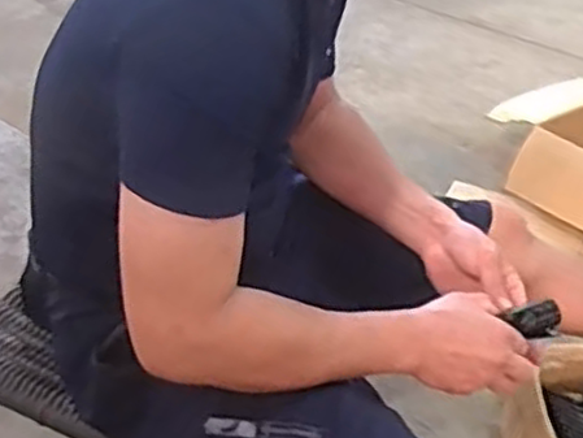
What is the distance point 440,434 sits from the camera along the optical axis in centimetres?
120.5

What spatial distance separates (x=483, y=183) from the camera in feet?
5.93

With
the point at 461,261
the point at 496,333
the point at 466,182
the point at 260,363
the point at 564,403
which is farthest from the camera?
the point at 466,182

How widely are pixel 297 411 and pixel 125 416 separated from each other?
0.19m

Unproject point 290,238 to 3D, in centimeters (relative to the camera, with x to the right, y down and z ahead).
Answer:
(-0.3, 2.1, 94.3)

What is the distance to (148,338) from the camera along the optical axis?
28.40 inches

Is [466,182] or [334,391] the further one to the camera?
[466,182]

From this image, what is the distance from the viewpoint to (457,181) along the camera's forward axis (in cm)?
177.3

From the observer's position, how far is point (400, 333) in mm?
827

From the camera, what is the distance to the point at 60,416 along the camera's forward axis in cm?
94.2

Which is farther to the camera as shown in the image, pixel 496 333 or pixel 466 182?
pixel 466 182

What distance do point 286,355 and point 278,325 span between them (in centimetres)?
3.1

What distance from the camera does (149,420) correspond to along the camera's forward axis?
84.9 cm

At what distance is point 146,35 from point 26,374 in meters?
0.48

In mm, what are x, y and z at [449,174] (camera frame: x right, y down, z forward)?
(320, -91, 1794)

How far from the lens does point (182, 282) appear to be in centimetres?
70.0

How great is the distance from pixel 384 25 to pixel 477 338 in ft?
4.76

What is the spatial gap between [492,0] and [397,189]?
1484 millimetres

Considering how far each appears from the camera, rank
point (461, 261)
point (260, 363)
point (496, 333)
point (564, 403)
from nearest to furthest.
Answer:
point (260, 363) → point (496, 333) → point (461, 261) → point (564, 403)

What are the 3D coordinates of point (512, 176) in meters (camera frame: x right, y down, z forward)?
(0.418, -0.083, 1.694)

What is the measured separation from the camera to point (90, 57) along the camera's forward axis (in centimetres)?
71.7

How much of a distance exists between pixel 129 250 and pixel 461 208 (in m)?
0.61

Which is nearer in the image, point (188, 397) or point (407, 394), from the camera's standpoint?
point (188, 397)
